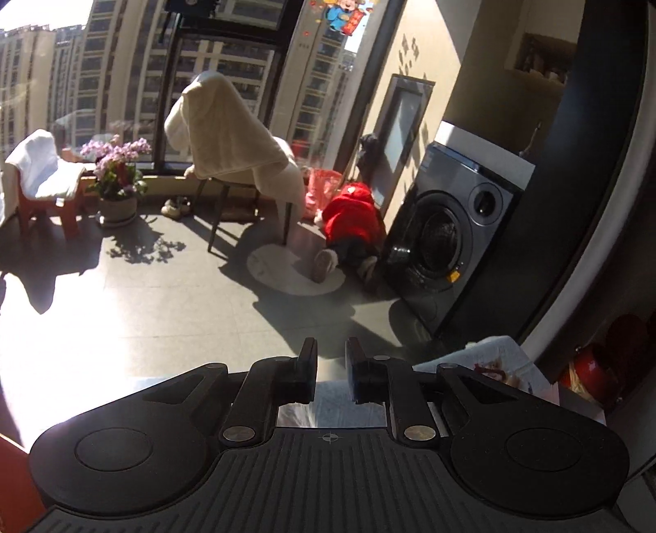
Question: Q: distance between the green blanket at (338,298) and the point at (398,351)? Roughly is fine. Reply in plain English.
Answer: The camera can't see the green blanket from here.

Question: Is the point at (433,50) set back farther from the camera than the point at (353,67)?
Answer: No.

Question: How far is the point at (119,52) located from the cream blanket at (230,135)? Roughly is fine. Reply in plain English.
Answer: ~1.1m

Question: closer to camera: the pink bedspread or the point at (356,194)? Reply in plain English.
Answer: No pink bedspread in view, so I can't say.

